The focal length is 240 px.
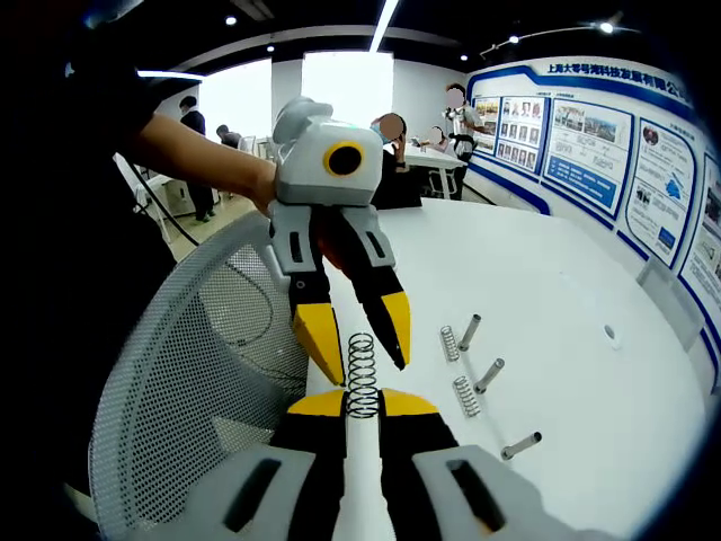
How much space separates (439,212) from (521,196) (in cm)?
278.9

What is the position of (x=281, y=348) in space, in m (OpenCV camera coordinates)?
(-0.113, 0.094, 0.298)

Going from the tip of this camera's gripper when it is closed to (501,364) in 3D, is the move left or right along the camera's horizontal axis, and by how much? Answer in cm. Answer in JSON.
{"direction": "right", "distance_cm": 14.0}

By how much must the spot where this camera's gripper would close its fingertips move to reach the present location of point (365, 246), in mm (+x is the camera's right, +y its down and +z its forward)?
(-3, -85, 42)

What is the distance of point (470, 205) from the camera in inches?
31.51

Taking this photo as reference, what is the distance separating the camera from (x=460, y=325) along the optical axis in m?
0.33

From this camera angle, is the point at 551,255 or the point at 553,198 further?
the point at 553,198

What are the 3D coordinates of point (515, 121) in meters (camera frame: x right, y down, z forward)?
(2.128, -2.231, 2.292)

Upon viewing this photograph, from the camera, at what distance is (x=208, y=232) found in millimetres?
2352

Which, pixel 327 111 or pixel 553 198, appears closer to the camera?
pixel 327 111

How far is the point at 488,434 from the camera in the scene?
0.641 feet

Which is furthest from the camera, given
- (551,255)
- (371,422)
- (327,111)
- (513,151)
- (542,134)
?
(513,151)

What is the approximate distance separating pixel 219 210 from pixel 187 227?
23.21 inches

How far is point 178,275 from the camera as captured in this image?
18.0cm

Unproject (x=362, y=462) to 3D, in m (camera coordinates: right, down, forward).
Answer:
(-0.002, 0.177, 0.180)

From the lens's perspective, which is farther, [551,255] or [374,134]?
[551,255]

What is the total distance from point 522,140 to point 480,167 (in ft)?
3.99

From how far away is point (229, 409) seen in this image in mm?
189

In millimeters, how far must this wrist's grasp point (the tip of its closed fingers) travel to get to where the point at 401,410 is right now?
43

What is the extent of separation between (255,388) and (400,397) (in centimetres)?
21.0

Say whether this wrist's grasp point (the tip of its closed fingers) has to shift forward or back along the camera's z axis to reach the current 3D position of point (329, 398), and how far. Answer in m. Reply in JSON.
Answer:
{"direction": "back", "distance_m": 0.032}

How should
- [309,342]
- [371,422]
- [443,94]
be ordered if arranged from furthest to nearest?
[443,94] > [371,422] > [309,342]

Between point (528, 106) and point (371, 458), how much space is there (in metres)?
3.69

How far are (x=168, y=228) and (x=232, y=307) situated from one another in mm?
3610

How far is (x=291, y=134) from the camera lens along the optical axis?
13.9 centimetres

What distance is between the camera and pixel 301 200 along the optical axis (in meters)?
0.16

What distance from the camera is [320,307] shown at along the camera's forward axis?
13.2 cm
